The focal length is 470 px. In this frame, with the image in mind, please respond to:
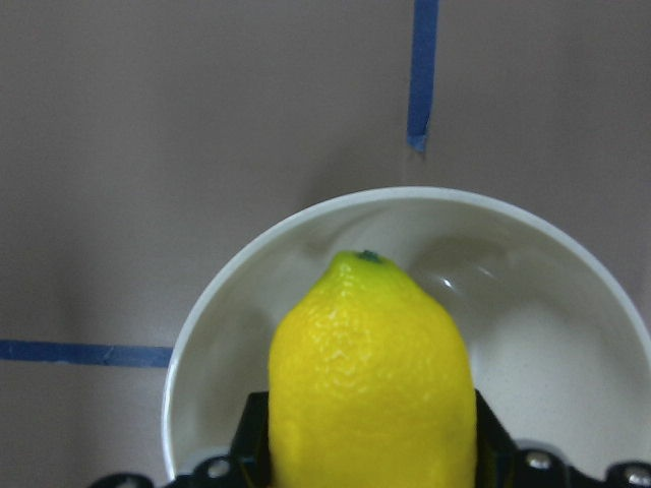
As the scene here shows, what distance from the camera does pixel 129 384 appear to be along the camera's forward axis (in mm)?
221

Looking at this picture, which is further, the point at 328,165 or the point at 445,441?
the point at 328,165

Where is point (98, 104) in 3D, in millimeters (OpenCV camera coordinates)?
(-100, -61, 206)

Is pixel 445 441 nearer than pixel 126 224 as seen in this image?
Yes

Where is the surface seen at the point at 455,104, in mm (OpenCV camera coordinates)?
(53, -58, 197)

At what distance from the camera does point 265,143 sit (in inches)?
8.02

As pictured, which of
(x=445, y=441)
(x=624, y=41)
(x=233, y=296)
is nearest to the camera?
(x=445, y=441)

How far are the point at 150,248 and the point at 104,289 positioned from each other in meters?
0.029

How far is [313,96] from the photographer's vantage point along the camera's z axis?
0.200m

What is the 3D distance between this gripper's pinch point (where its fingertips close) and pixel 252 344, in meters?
0.050

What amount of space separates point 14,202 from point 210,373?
0.130 meters

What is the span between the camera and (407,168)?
0.201 metres

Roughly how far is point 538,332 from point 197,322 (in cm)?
14.1

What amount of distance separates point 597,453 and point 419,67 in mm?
163

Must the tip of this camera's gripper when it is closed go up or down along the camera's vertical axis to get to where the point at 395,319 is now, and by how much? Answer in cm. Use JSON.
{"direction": "up", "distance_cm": 3.5}

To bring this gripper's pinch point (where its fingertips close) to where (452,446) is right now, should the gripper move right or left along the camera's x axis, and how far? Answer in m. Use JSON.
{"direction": "right", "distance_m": 0.024}

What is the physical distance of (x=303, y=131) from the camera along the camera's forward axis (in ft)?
0.663

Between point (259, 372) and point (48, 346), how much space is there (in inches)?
4.31

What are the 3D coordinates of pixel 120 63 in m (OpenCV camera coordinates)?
(-0.089, -0.078, 0.203)

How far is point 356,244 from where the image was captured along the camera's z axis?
0.633 feet

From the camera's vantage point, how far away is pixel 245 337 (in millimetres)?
178

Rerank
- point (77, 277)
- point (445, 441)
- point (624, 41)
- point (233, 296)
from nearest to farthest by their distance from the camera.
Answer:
point (445, 441), point (233, 296), point (624, 41), point (77, 277)

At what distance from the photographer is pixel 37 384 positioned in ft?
0.735

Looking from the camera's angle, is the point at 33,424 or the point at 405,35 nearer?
the point at 405,35

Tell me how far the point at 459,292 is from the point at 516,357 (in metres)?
0.037

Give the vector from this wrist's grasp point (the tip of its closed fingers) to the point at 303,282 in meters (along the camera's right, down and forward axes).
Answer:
(-0.021, -0.042, 0.029)

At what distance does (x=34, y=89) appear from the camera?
207 millimetres
